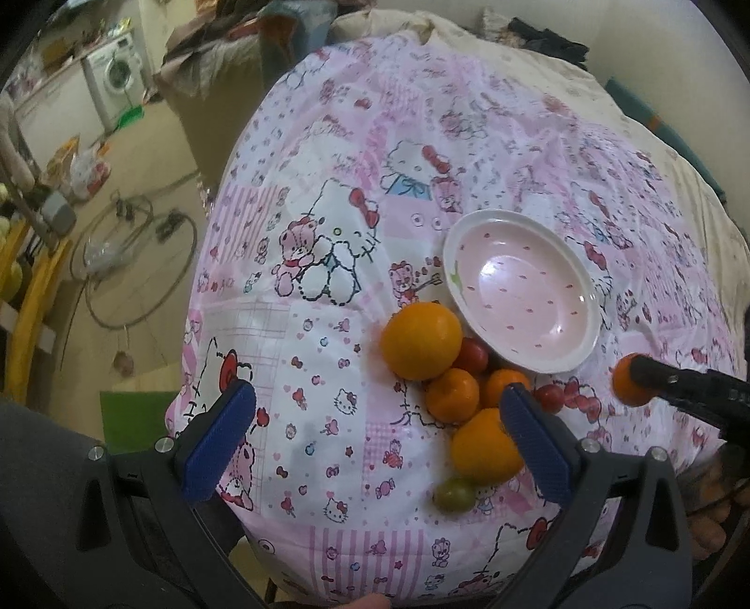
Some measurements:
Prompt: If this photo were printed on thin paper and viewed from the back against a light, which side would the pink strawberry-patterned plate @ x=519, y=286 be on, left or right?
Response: left

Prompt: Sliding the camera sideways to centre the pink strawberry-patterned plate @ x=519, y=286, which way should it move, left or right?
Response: right

